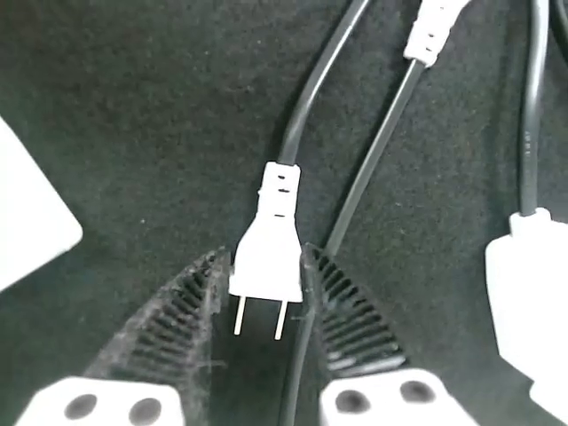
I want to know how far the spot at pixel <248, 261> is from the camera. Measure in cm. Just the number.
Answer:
11.6
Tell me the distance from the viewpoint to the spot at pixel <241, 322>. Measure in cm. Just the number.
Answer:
12.9
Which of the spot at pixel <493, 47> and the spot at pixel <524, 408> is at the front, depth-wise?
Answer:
spot at pixel <493, 47>
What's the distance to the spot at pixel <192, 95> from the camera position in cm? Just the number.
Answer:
11.2
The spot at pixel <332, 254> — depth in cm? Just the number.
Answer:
13.0
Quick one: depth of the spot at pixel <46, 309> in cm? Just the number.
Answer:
11.4
